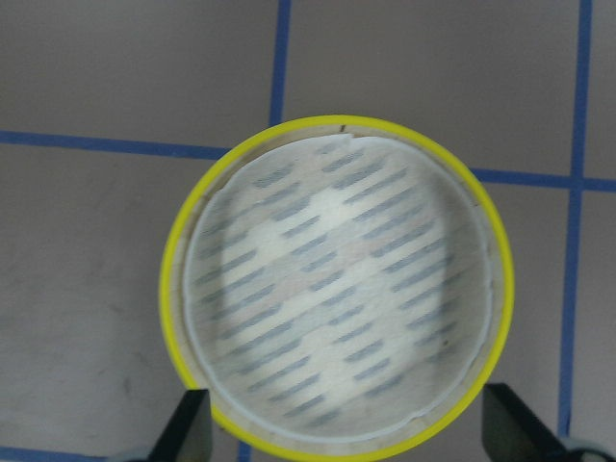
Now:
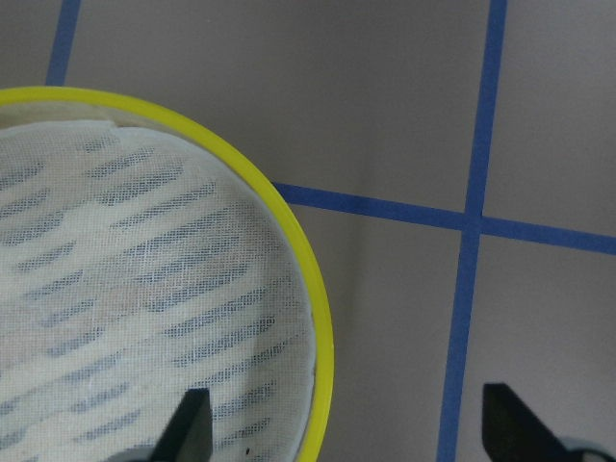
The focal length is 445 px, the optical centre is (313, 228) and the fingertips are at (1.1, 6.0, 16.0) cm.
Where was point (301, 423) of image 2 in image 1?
[485, 319]
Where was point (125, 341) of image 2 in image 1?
[360, 277]
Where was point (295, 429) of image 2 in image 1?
[478, 325]
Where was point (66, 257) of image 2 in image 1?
[316, 225]
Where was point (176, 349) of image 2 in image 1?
[394, 280]
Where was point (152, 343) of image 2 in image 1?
[378, 277]
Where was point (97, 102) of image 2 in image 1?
[346, 123]
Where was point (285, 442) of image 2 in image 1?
[471, 334]
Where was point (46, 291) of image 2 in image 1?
[306, 248]
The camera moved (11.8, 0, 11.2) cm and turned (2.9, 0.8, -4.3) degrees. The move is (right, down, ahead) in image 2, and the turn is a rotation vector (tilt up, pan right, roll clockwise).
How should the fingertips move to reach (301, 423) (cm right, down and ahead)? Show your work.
Match in image 1: (485, 319)
Lens distortion: small
With the camera's turn undone = (485, 319) rotated by (-2.9, -0.8, 4.3) degrees = (472, 355)
Disparity in x = 472 − 301 = 171 px
Pixels from centre = 472 − 313 = 159 px
Depth = (focal length × move right − pixels from centre × move ahead) ÷ disparity = (445 × 11.8 − 159 × 11.2) ÷ 171 = (5251 − 1780.8) ÷ 171 = 3470.2 ÷ 171 = 20.3 cm
Right of the camera = (x − centre x) × depth ÷ focal length = (301 − 313) × 20.3 ÷ 445 = -0.5 cm
Down from the camera = (y − centre y) × depth ÷ focal length = (423 − 228) × 20.3 ÷ 445 = 8.9 cm
Offset = (right, down, depth) − fingertips = (-0.5, 8.9, 20.3) − (1.1, 6.0, 16.0) = (-1.6, 2.9, 4.3) cm
Would the fingertips close on that exact spot? no
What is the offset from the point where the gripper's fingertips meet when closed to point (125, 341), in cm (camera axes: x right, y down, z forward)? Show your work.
Match in image 1: (360, 277)
Lens distortion: small
With the camera's turn undone = (360, 277) rotated by (-2.9, -0.8, 4.3) degrees = (349, 303)
Disparity in x = 349 − 125 = 224 px
Pixels from centre = 349 − 313 = 36 px
Depth = (focal length × move right − pixels from centre × move ahead) ÷ disparity = (445 × 11.8 − 36 × 11.2) ÷ 224 = (5251 − 403.2) ÷ 224 = 4847.8 ÷ 224 = 21.6 cm
Right of the camera = (x − centre x) × depth ÷ focal length = (125 − 313) × 21.6 ÷ 445 = -9.1 cm
Down from the camera = (y − centre y) × depth ÷ focal length = (341 − 228) × 21.6 ÷ 445 = 5.5 cm
Offset = (right, down, depth) − fingertips = (-9.1, 5.5, 21.6) − (1.1, 6.0, 16.0) = (-10.2, -0.5, 5.6) cm
Would the fingertips close on that exact spot? no
